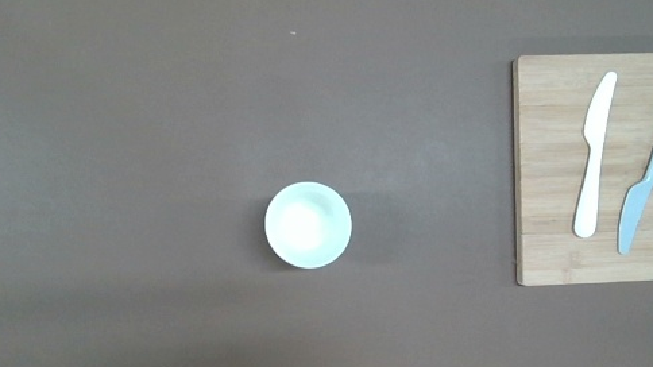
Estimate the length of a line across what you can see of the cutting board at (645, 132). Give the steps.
Physical span ≈ 23.6 cm
Endpoints: (644, 54), (648, 278)
Span in the image = √((648 - 644)² + (278 - 54)²) = 224 px
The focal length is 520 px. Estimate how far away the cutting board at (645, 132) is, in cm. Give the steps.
Distance = focal length · physical span / span in the image = 520 · 23.6 / 224 = 54.8 cm
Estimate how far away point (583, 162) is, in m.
0.54
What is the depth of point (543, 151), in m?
0.54
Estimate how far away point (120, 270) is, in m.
0.53
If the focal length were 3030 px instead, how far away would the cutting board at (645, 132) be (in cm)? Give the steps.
Distance = focal length · physical span / span in the image = 3030 · 23.6 / 224 = 319.2 cm
